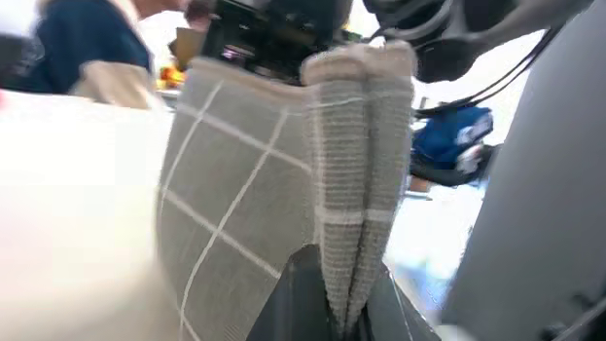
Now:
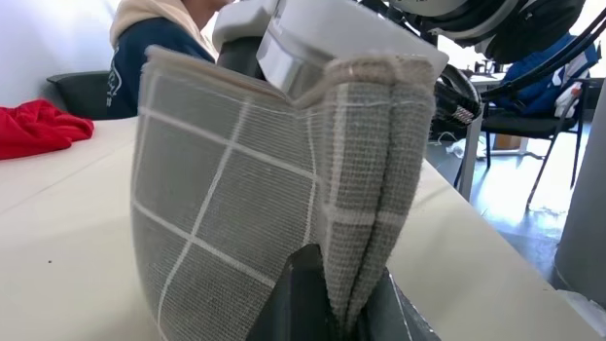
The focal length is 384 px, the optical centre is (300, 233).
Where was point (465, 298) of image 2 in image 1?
hidden
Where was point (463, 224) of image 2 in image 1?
hidden
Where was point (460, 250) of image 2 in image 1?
hidden
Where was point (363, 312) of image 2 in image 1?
on the gripper
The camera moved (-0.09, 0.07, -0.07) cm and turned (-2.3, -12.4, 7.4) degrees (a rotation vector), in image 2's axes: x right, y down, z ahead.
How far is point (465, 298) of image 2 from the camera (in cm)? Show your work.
In image 1: hidden, so can't triangulate
Estimated depth ≈ 22.6 cm
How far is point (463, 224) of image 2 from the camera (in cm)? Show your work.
In image 1: hidden, so can't triangulate
Estimated depth ≈ 31.1 cm
